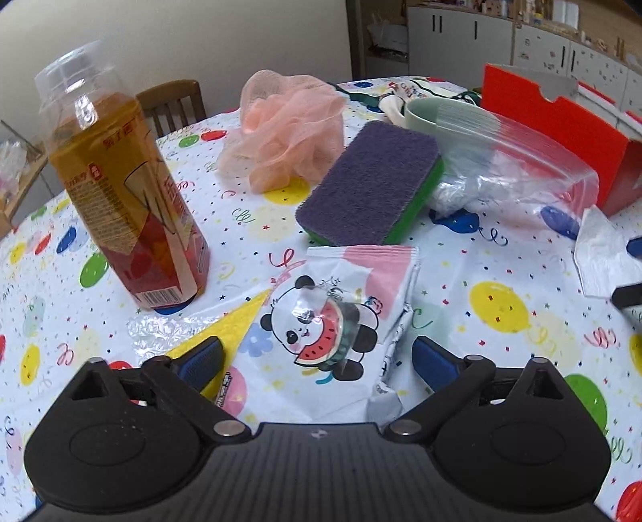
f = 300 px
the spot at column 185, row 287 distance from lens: 189 mm
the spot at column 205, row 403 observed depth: 68 mm
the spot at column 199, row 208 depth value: 275 mm
